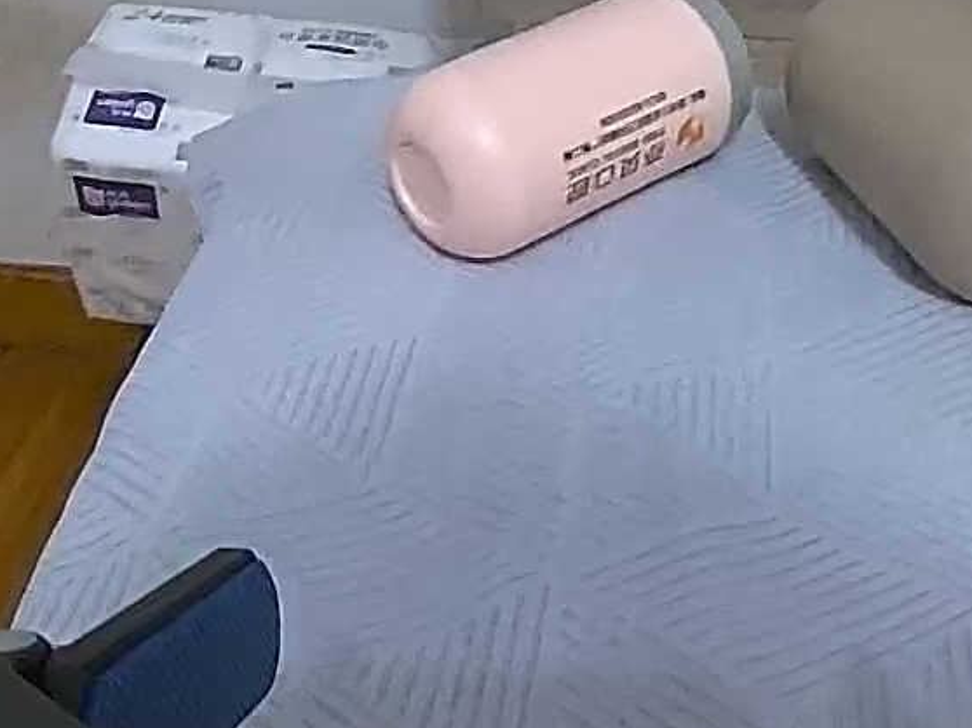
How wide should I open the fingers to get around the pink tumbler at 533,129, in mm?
Probably around 58 mm.

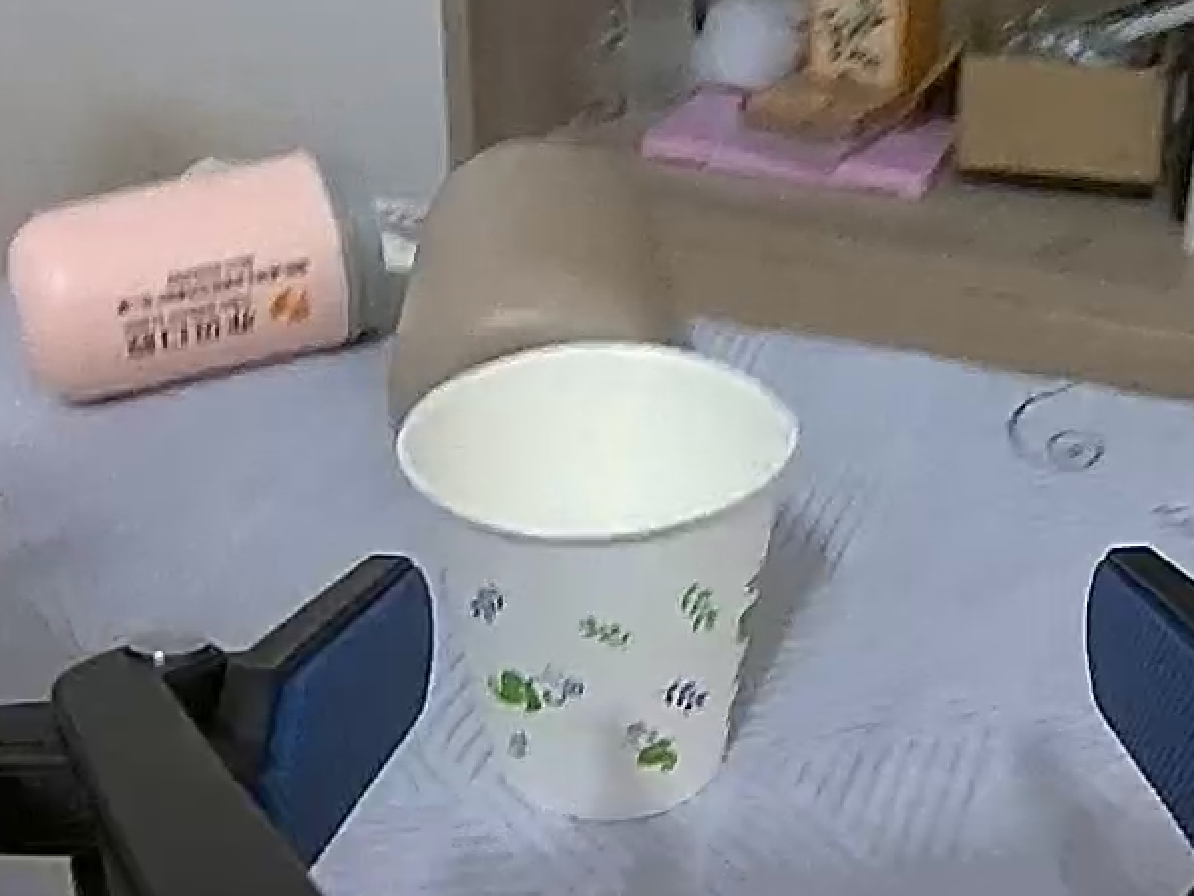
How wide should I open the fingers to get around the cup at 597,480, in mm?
Probably around 59 mm.

